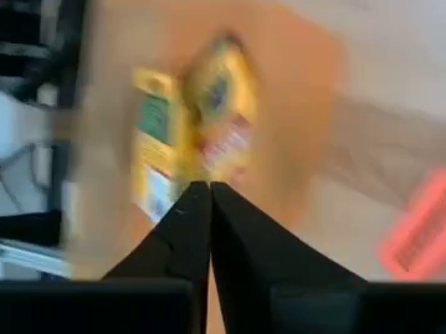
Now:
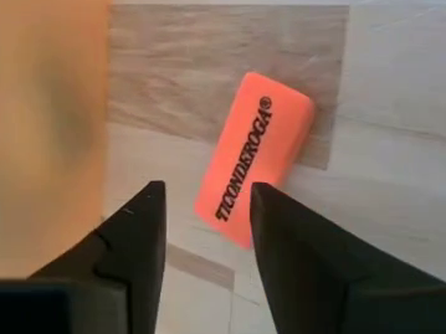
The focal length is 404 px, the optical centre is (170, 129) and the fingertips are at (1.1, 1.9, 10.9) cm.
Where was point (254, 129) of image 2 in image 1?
[435, 208]
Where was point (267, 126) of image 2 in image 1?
out of view
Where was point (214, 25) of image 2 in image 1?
[416, 127]
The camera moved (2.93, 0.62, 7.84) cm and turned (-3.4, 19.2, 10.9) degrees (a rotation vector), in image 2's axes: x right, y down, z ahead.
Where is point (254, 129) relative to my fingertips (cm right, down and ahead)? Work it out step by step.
In image 1: (435, 208)
Lens distortion: small, but the point shifts too little to triangulate reliably
Depth by eye ≈ 11.7 cm
Right of the camera = (x - centre x) · depth / focal length = (254 - 170) · 11.7 / 404 = 2.4 cm
Down from the camera = (y - centre y) · depth / focal length = (129 - 129) · 11.7 / 404 = 0.0 cm
Offset = (right, down, depth) - fingertips = (2.4, 0.0, 11.7) - (1.1, 1.9, 10.9) = (1.3, -1.9, 0.8) cm
Between the fingers? maybe
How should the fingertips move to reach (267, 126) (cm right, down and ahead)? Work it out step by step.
In image 1: out of view, so can't triangulate
Depth by eye ≈ 11.4 cm
Right of the camera = (x - centre x) · depth / focal length = (267 - 170) · 11.4 / 404 = 2.7 cm
Down from the camera = (y - centre y) · depth / focal length = (126 - 129) · 11.4 / 404 = -0.1 cm
Offset = (right, down, depth) - fingertips = (2.7, -0.1, 11.4) - (1.1, 1.9, 10.9) = (1.6, -2.0, 0.5) cm
Between the fingers? maybe
